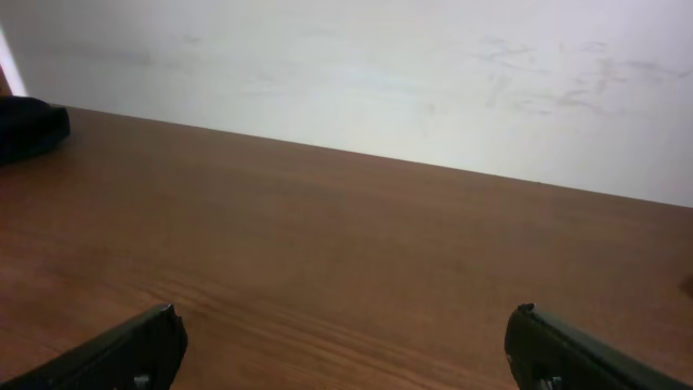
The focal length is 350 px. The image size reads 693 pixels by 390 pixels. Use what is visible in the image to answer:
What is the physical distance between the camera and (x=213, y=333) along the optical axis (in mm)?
293

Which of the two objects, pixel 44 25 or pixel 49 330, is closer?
pixel 49 330

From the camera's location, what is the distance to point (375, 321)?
1.021 feet

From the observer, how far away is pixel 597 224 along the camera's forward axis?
1.538ft

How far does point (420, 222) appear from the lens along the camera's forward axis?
45.5cm

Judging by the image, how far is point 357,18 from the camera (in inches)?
21.73

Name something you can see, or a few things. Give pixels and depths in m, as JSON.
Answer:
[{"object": "pale wall", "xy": [347, 76], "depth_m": 0.598}]

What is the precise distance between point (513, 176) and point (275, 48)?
46.3 cm

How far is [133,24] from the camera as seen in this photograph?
0.675 m

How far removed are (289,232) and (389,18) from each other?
1.188ft

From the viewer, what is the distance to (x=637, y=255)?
412mm

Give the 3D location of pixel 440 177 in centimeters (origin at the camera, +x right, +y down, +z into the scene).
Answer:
(15.9, -2.7, 57.6)

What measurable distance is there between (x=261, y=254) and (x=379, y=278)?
131 millimetres

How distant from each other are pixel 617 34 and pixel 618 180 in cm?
21.6

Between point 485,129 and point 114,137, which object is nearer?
point 485,129

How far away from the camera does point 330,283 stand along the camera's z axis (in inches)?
13.77

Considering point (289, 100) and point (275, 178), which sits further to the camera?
point (289, 100)

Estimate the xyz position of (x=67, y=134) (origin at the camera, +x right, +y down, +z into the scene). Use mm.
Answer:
(-486, -104, 613)
